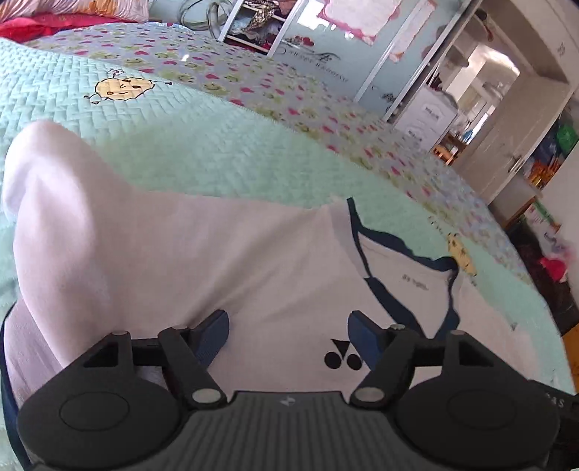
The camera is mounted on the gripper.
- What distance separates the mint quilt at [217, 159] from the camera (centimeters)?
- 23.2cm or so.
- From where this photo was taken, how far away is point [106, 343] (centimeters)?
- It's roughly 7.6cm from the lens.
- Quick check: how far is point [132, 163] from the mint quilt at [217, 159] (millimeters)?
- My estimate is 76mm.
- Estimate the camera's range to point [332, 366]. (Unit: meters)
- 0.146m, roughly.
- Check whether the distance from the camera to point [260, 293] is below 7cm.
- no
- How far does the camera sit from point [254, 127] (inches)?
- It's about 12.3in away.
